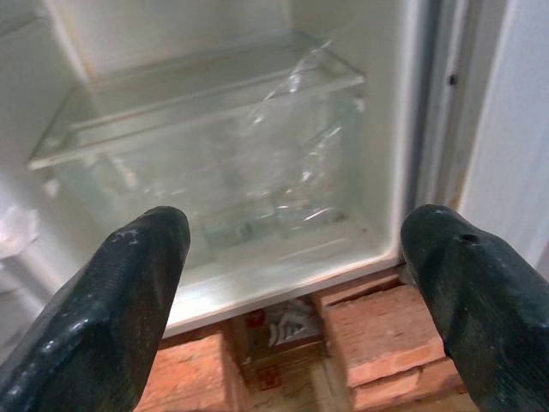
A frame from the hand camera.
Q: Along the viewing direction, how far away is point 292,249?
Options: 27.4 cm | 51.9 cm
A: 51.9 cm
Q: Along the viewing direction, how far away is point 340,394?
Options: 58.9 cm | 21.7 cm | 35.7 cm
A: 58.9 cm
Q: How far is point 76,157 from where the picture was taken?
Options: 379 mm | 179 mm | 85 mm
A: 379 mm
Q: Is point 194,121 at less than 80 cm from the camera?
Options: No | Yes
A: Yes
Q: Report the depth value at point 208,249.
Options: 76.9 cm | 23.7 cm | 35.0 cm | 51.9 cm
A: 51.9 cm
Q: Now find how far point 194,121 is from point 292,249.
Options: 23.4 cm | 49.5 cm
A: 23.4 cm
